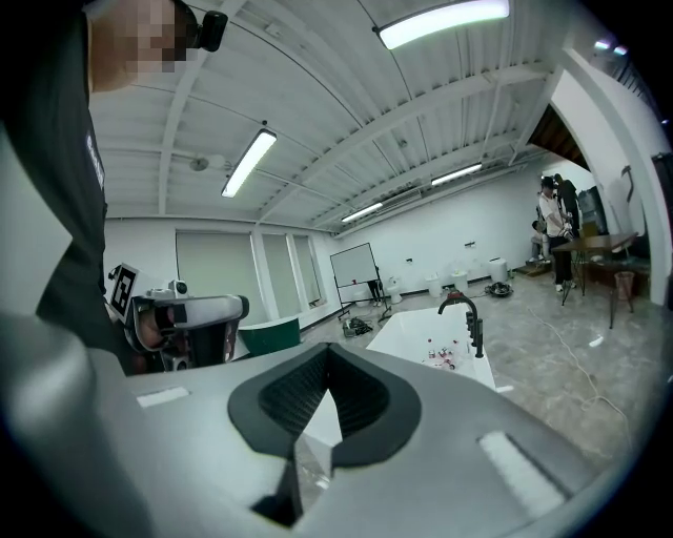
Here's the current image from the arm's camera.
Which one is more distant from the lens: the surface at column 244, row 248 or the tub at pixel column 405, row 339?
The surface at column 244, row 248
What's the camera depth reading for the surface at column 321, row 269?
16.3 feet
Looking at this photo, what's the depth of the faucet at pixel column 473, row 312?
2.2 feet
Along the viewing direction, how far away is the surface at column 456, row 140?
6.7 feet
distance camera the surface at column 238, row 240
10.9 feet
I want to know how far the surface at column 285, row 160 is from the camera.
6.8 feet
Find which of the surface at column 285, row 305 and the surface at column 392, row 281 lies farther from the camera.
The surface at column 392, row 281
